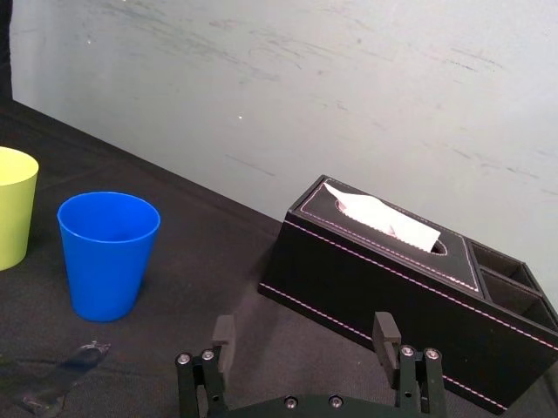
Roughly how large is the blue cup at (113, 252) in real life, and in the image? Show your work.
Real size ≈ 9.5 cm
Edges: (104, 192), (124, 315)
Apparent size = √((124 − 104)² + (315 − 192)²) = 125 px
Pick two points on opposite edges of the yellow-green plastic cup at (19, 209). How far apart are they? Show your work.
Real size ≈ 8.9 cm
Edges: (19, 151), (19, 262)
Apparent size = 262 − 151 = 111 px
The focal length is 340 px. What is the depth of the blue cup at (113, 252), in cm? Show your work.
Distance = focal length × real size ÷ apparent size = 340 × 9.5 ÷ 125 = 25.8 cm
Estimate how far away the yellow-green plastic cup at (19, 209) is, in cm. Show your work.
Distance = focal length × real size ÷ apparent size = 340 × 8.9 ÷ 111 = 27.3 cm
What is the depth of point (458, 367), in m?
0.293
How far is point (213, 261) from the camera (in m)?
0.356
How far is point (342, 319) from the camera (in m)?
0.315
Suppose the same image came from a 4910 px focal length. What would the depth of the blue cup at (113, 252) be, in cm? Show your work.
Distance = focal length × real size ÷ apparent size = 4910 × 9.5 ÷ 125 = 373.2 cm
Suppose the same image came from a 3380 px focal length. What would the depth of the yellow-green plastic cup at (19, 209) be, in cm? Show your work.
Distance = focal length × real size ÷ apparent size = 3380 × 8.9 ÷ 111 = 271.0 cm
